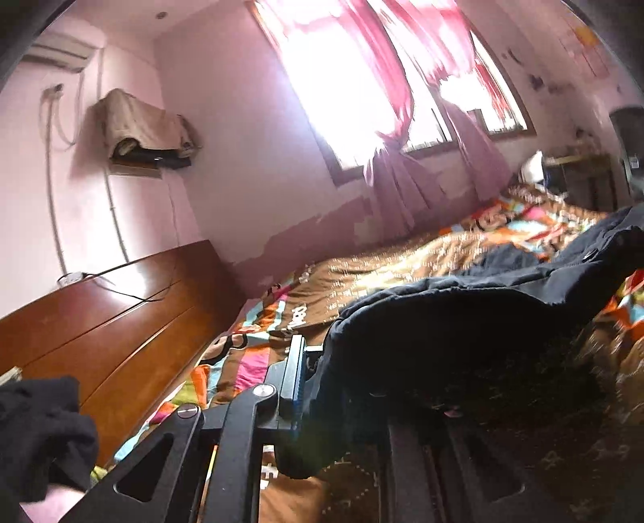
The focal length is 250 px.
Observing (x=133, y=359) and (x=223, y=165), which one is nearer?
(x=133, y=359)

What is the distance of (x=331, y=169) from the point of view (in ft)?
4.50

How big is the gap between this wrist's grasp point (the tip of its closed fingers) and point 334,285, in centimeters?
91.8

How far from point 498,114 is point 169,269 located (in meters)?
2.35

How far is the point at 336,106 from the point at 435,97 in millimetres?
689

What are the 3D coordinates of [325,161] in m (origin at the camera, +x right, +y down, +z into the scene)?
(0.034, -0.691, 1.360)

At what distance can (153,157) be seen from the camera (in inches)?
38.43

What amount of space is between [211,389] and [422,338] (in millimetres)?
676

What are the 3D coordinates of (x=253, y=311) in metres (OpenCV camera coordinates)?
(-0.312, 0.160, 1.127)

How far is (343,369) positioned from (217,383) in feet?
2.16

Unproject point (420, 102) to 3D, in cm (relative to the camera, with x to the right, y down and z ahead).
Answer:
(66.9, -117.5, 125.0)

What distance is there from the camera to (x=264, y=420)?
2.55 inches

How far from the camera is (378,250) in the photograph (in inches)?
52.65

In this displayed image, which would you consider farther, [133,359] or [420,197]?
[420,197]

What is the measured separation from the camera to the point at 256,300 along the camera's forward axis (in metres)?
1.49

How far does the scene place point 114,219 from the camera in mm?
721

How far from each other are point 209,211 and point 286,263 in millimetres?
614

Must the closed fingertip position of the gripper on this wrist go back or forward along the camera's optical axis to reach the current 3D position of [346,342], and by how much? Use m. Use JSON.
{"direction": "back", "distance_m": 0.052}

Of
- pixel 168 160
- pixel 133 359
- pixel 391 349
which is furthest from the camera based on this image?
pixel 168 160

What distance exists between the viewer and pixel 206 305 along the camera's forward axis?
3.679ft

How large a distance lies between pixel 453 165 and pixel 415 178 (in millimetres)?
318

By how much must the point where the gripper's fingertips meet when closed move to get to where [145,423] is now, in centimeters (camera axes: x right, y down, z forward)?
(-48.4, 37.0, 33.8)

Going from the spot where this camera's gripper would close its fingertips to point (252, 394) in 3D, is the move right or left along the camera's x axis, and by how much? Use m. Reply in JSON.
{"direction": "left", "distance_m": 0.022}

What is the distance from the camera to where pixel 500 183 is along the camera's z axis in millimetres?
1214

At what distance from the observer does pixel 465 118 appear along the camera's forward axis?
3.838ft

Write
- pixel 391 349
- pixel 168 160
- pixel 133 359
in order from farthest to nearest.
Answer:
pixel 168 160
pixel 133 359
pixel 391 349
